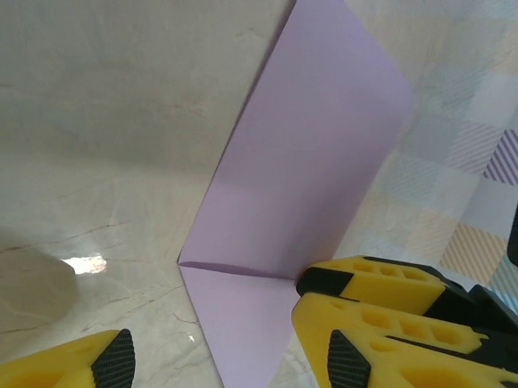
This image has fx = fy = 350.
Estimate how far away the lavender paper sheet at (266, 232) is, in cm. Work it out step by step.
True size ≈ 15.3 cm
Endpoints: (210, 348), (366, 30)
Size in pixels = √((366 - 210)² + (348 - 30)²) = 354 px
Distance = focal length · true size / size in pixels = 350 · 15.3 / 354 = 15.1 cm
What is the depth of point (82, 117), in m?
0.08
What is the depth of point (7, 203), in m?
0.07
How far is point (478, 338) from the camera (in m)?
0.12
